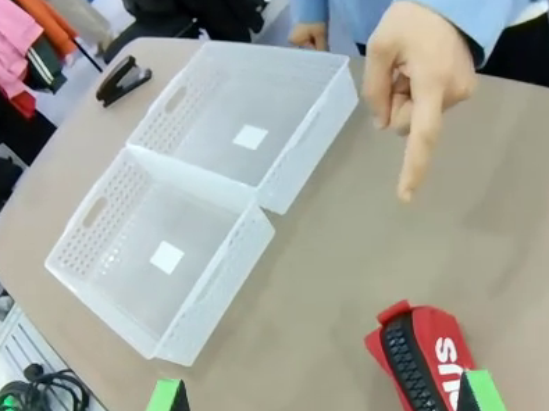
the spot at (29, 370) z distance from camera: 85.4 cm
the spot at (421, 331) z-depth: 36.8 cm
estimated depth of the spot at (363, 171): 59.5 cm
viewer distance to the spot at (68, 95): 298.8 cm
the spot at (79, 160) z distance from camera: 93.5 cm
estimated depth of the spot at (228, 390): 52.2 cm
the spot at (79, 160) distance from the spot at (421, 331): 77.3 cm
